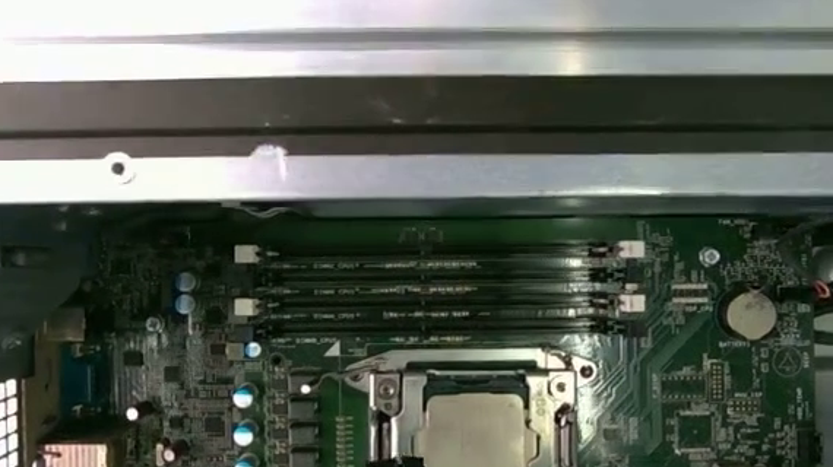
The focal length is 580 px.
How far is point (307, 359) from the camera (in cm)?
23.6
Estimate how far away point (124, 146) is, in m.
0.087
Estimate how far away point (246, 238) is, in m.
0.236
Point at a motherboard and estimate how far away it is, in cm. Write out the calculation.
Position in the image: (601, 378)
Edge pixels: (67, 402), (812, 411)
Size in the image = sqrt((812 - 67)**2 + (411 - 402)**2) = 745 px
True size ~ 30.3 cm
Distance from the camera = focal length * true size / size in the image = 580 * 30.3 / 745 = 23.6 cm
